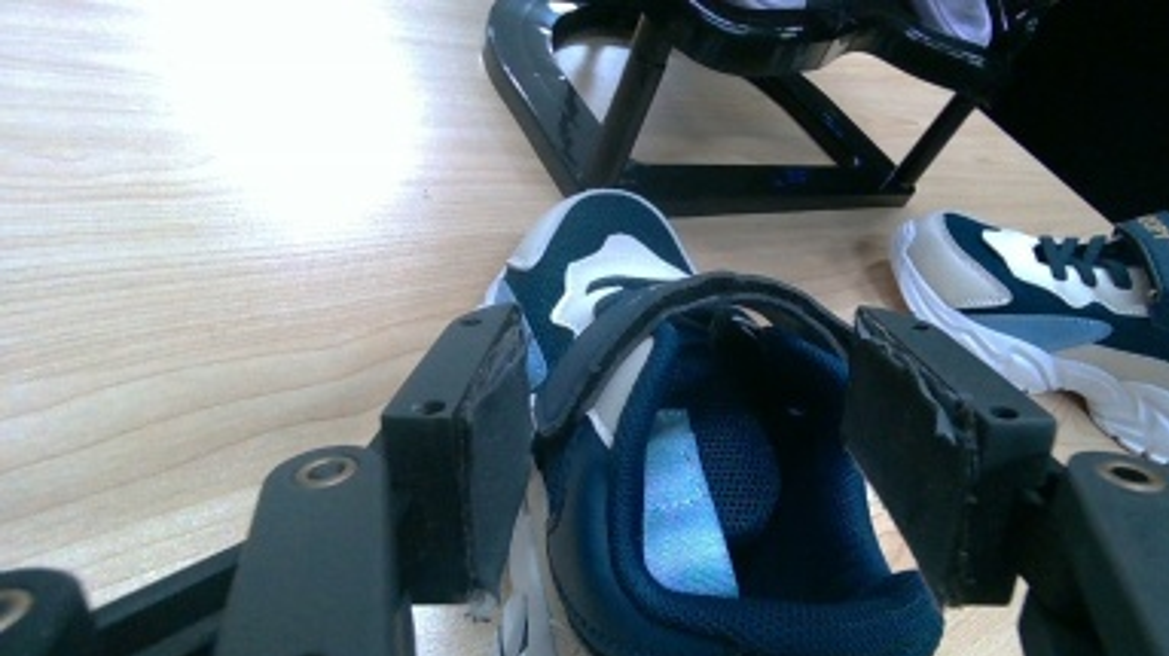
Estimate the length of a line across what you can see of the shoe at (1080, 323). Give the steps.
True size: about 9.8 cm
Edges: (1046, 388), (1135, 221)
Size in the image = sqrt((1135 - 1046)^2 + (388 - 221)^2) = 189 px
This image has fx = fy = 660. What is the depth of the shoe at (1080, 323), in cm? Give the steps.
Distance = focal length * true size / size in the image = 660 * 9.8 / 189 = 34.2 cm
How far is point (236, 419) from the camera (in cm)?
19.1
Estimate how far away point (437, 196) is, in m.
0.283
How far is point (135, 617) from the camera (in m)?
0.061
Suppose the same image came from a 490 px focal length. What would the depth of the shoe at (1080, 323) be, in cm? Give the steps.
Distance = focal length * true size / size in the image = 490 * 9.8 / 189 = 25.4 cm
